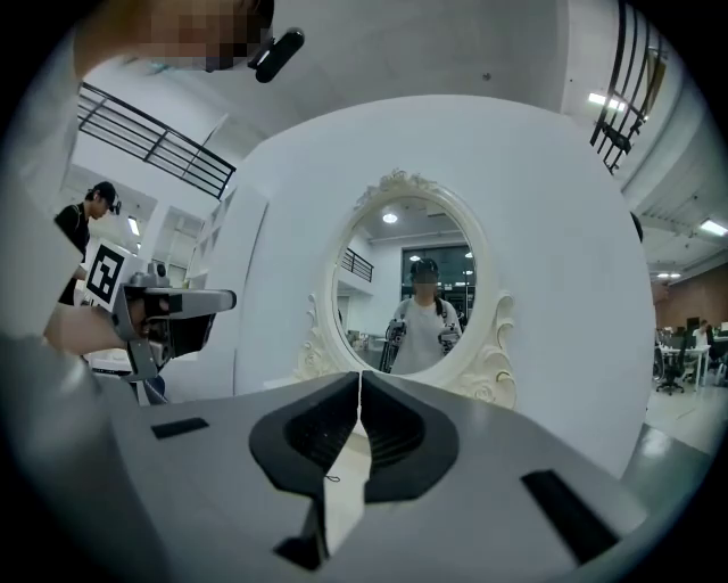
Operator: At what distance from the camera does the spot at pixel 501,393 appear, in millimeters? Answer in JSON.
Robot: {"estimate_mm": 289}
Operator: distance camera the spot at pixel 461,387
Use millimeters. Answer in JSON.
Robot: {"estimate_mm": 338}
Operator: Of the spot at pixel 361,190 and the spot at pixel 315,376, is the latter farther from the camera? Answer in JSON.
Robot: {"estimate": false}
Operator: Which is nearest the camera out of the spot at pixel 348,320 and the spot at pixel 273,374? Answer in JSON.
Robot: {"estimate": "spot at pixel 348,320"}
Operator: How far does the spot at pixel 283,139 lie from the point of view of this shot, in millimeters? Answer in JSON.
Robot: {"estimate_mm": 1442}
